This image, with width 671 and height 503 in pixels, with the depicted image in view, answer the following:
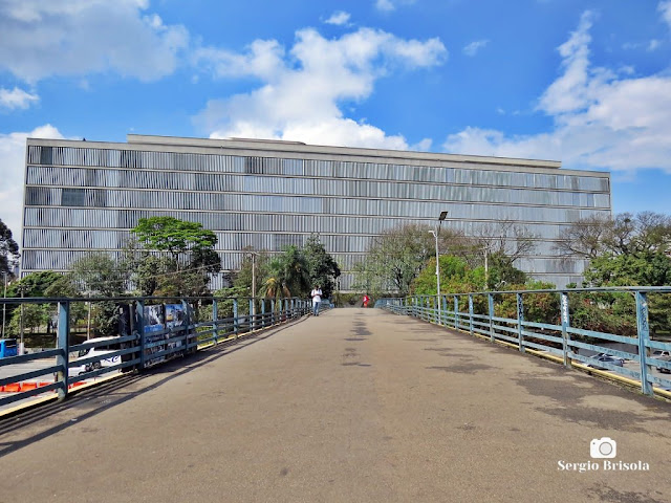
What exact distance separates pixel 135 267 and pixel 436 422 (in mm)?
59477

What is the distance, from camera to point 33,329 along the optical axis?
56.2m

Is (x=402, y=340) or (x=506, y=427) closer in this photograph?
(x=506, y=427)

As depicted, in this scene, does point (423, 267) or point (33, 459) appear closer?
point (33, 459)

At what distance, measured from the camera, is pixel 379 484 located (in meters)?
3.54

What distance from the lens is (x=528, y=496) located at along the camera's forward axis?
331cm

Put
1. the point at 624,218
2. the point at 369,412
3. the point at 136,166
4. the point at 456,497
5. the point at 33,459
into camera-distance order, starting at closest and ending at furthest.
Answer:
the point at 456,497
the point at 33,459
the point at 369,412
the point at 624,218
the point at 136,166

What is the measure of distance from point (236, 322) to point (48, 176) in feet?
251

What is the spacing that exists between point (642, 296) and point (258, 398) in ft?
17.2

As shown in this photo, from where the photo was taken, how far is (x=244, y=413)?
224 inches

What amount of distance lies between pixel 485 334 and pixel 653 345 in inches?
372

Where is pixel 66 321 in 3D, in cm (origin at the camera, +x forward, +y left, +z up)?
(675, 376, -97)

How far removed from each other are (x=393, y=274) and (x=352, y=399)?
191ft

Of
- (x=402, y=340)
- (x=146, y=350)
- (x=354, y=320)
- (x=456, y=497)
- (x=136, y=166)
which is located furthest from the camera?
(x=136, y=166)

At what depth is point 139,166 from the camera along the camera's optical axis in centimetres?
7988

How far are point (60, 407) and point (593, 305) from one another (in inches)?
1367

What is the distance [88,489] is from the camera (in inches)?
141

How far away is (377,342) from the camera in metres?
14.0

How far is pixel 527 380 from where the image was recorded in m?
7.42

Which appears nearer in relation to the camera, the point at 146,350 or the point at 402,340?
the point at 146,350

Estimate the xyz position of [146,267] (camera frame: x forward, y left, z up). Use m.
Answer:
(57.12, 22.40, -1.92)

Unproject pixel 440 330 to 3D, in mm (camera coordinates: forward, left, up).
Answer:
(18547, -4050, -3042)

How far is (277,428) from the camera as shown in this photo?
5.02 m
